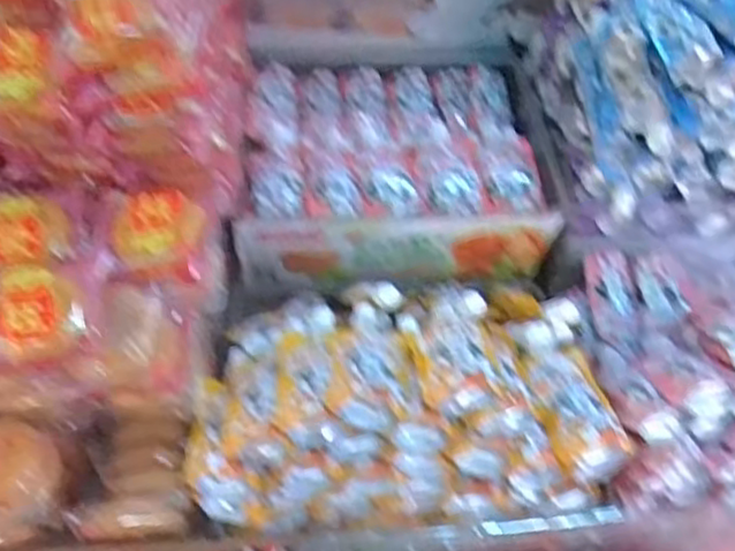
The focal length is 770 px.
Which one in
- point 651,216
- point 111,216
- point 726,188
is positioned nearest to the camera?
point 111,216

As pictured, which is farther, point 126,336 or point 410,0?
point 410,0

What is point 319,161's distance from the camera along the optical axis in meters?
0.72

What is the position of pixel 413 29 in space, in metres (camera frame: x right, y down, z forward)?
(0.048, -0.258, 0.809)

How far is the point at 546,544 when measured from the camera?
0.60 m

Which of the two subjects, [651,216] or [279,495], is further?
[651,216]

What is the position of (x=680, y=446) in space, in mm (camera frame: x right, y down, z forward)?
(234, 128, 577)

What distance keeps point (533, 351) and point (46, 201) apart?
403 millimetres

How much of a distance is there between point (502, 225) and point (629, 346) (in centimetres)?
16.0

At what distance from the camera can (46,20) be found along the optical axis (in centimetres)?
56.2

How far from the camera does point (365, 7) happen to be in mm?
791

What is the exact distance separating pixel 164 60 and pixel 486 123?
1.166 ft

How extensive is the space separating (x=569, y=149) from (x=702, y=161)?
123 mm

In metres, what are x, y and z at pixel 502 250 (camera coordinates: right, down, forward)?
(0.126, -0.023, 0.720)

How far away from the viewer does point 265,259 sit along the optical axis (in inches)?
27.79

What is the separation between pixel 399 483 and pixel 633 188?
12.94 inches

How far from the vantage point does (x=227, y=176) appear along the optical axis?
636 millimetres

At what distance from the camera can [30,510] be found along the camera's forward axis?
0.53 meters

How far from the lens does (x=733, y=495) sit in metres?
0.61

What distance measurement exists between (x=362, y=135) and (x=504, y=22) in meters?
0.21

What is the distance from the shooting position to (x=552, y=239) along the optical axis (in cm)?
72.1

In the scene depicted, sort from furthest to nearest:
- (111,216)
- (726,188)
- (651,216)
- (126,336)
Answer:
(651,216) > (726,188) > (111,216) > (126,336)
